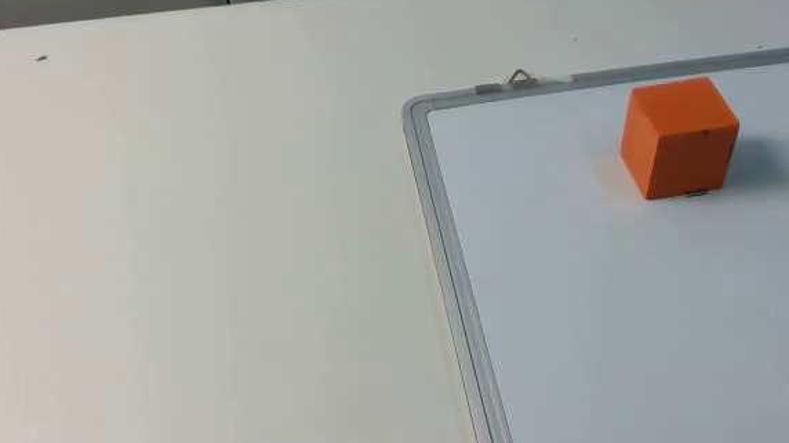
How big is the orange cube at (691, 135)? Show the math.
True span: about 7.1 cm
Edge pixels: (623, 147), (739, 128)
Apparent span = sqrt((739 - 623)^2 + (147 - 128)^2) = 118 px
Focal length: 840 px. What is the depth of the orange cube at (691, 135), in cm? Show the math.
Depth = focal length * true span / apparent span = 840 * 7.1 / 118 = 50.5 cm
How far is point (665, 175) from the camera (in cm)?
52.1
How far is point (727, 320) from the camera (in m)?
0.469
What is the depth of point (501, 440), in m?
0.432
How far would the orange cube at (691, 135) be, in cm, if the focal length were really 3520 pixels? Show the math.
Depth = focal length * true span / apparent span = 3520 * 7.1 / 118 = 211.8 cm
